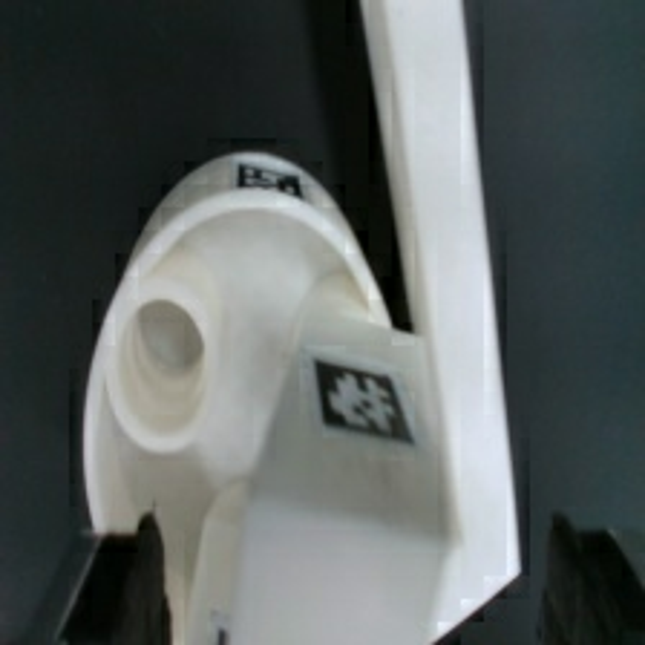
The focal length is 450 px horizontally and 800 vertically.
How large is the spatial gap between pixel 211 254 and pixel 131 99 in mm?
36

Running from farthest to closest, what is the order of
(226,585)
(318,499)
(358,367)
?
(226,585) → (358,367) → (318,499)

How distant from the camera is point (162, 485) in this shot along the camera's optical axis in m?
0.164

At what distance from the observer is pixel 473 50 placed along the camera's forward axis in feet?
0.507

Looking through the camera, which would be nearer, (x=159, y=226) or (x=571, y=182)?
(x=159, y=226)

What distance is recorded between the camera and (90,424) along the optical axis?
134 millimetres

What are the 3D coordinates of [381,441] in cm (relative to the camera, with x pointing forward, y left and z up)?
(9.2, -1.1, -1.4)

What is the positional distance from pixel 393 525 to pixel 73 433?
0.446 ft

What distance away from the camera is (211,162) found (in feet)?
0.484

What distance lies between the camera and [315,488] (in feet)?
0.253

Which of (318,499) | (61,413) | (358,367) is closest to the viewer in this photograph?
(318,499)

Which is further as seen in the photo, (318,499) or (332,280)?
(332,280)

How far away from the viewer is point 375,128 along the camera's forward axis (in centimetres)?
15.5

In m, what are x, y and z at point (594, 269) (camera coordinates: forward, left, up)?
(0.182, -0.107, 0.011)

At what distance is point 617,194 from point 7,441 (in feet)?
0.762

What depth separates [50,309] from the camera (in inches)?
6.05

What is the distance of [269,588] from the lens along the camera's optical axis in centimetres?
7.3

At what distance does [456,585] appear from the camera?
6.68 inches

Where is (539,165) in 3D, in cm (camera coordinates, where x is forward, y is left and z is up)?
(16.8, -7.8, 3.1)

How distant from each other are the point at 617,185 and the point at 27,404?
0.222m

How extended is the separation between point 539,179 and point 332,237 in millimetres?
88

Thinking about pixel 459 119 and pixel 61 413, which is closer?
pixel 459 119

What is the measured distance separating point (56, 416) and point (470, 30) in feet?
0.533
